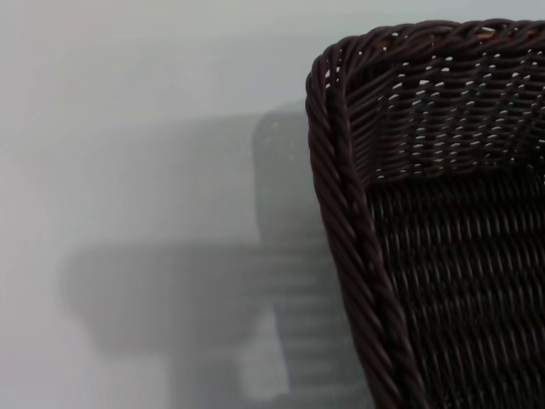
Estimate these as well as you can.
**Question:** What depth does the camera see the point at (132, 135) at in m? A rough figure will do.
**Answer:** Its depth is about 0.34 metres.

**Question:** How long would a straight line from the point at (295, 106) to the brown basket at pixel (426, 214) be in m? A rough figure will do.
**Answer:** They're about 0.12 metres apart.

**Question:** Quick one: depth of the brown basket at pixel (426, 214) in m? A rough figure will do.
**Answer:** Depth: 0.32 metres.

